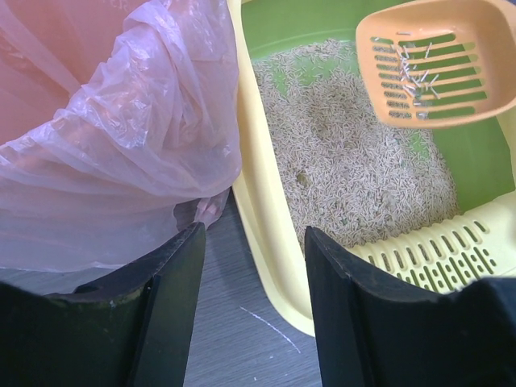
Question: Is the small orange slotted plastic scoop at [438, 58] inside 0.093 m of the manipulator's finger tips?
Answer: No.

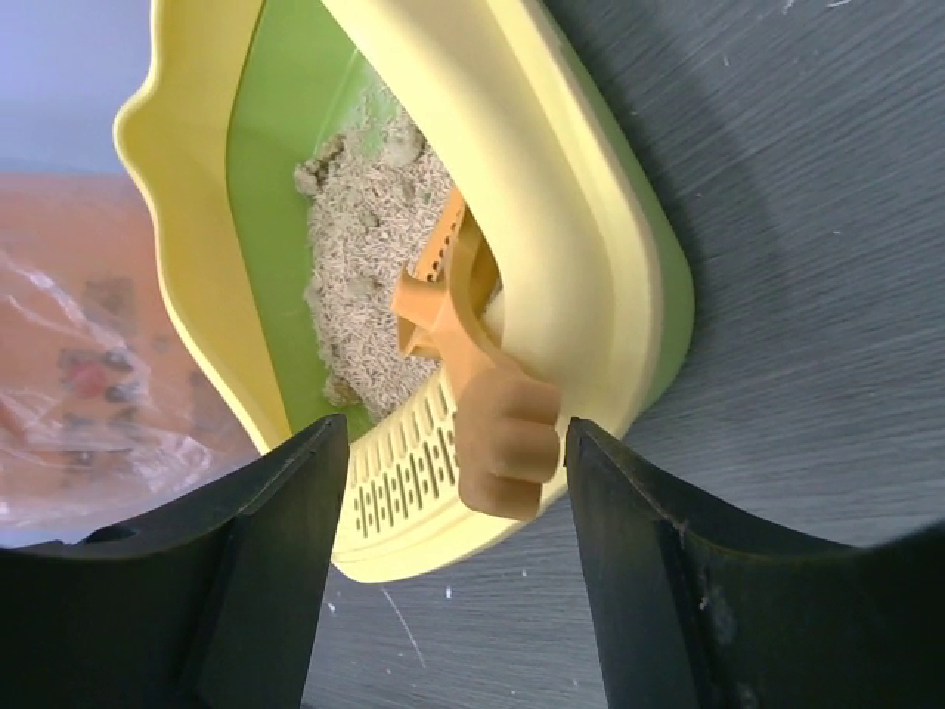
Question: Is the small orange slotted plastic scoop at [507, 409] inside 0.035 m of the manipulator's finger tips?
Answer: Yes.

